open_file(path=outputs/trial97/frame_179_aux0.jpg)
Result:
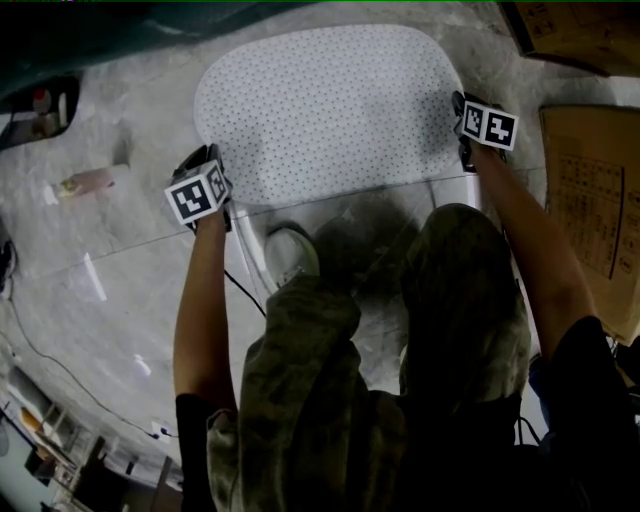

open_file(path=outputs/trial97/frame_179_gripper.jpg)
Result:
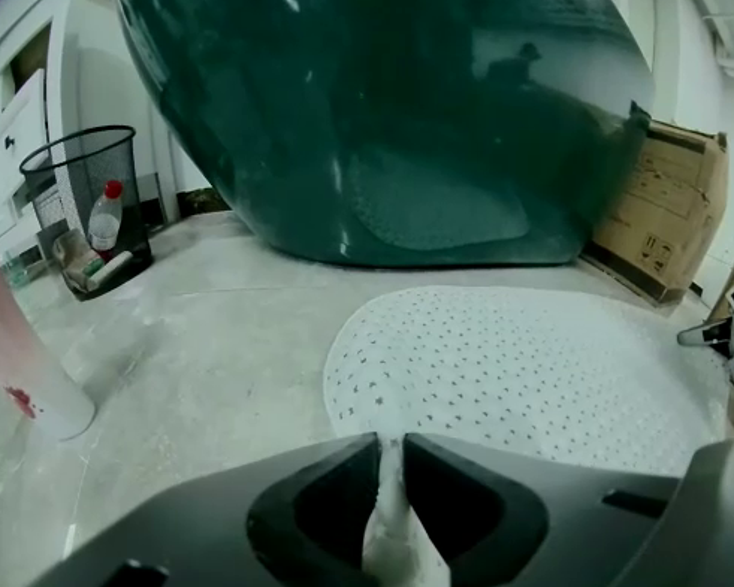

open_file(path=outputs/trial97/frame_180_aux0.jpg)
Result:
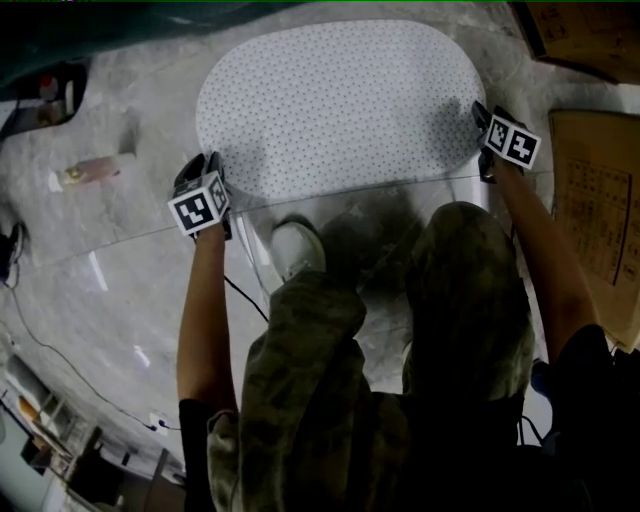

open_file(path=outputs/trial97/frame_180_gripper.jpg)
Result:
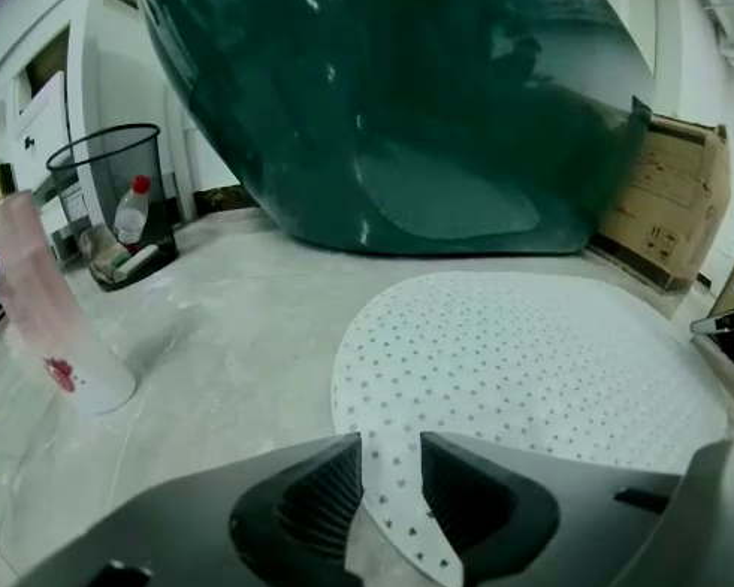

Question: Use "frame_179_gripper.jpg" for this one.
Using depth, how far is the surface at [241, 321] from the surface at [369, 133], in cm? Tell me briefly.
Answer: About 25.3 cm, straight-line.

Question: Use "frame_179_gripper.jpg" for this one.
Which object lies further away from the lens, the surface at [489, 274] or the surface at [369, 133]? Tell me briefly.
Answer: The surface at [489, 274] is farther.

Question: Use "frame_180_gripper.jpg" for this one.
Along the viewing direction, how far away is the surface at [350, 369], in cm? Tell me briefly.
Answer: Somewhere near 18.7 cm.

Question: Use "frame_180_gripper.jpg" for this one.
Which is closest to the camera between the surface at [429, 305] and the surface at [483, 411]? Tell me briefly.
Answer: The surface at [483, 411] is closer to the camera.

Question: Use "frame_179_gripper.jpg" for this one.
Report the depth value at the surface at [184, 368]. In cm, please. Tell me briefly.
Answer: Roughly 18.4 cm from the viewpoint.

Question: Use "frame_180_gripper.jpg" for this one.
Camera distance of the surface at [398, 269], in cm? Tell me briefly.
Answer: It's roughly 35.2 cm from the lens.

